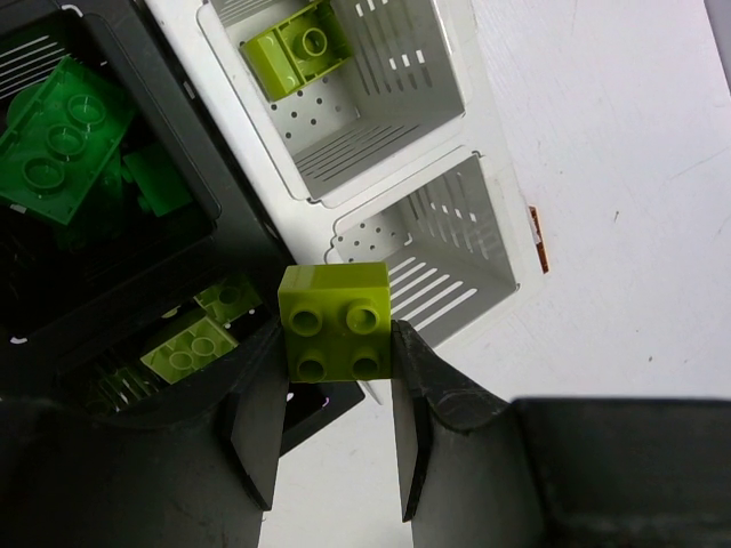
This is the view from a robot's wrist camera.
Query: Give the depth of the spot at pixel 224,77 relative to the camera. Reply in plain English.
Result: That's 14.5 cm.
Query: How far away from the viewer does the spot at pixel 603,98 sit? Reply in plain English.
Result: It's 37.6 cm away.
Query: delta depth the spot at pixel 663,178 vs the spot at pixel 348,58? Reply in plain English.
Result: The spot at pixel 663,178 is 19.3 cm farther back.
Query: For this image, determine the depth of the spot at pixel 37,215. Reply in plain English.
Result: It's 15.9 cm away.
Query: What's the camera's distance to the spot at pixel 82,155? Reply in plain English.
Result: The spot at pixel 82,155 sits about 17.3 cm away.
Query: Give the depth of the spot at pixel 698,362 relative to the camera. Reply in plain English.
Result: Its depth is about 56.7 cm.
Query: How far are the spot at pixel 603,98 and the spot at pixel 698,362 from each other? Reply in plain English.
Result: approx 39.5 cm
